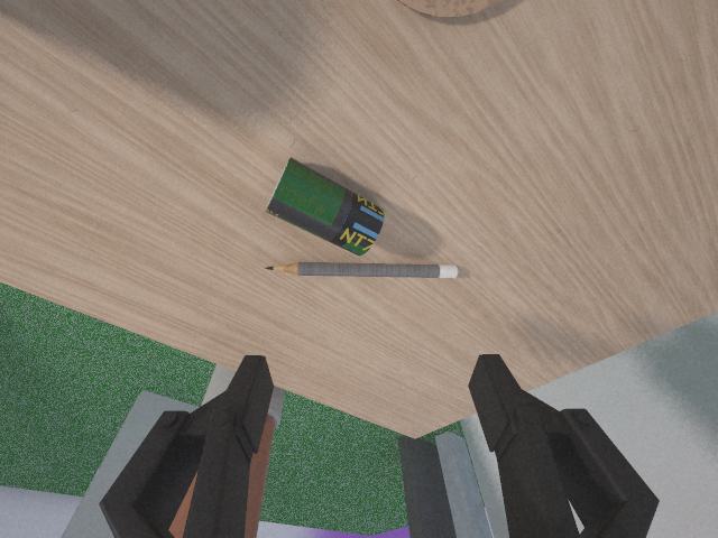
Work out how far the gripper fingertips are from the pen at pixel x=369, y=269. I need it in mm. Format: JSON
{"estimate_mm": 111}
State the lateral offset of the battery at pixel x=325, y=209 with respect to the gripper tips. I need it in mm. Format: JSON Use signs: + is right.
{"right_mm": -22}
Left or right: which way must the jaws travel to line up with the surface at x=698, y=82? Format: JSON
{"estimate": "right"}
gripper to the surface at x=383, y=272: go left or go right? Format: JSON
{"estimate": "right"}
